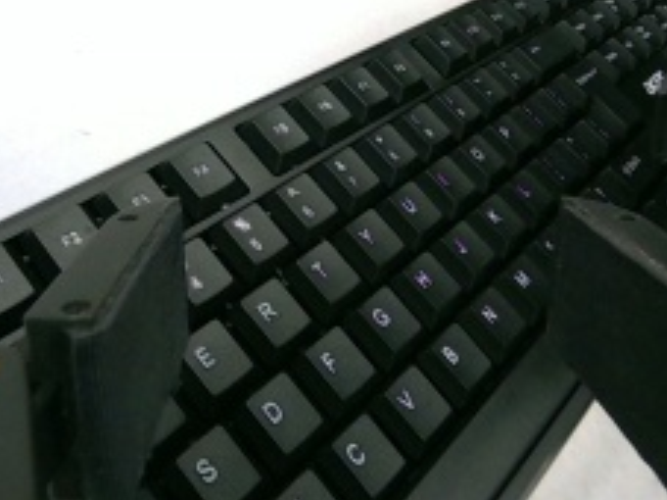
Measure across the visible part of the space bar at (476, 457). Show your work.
Physical size ≈ 1.6 cm
Opposite edges: (456, 441), (506, 482)
Size in pixels = √((506 - 456)² + (482 - 441)²) = 65 px
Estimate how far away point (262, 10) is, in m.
0.248
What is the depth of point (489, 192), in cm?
20.6
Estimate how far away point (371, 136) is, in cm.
19.6
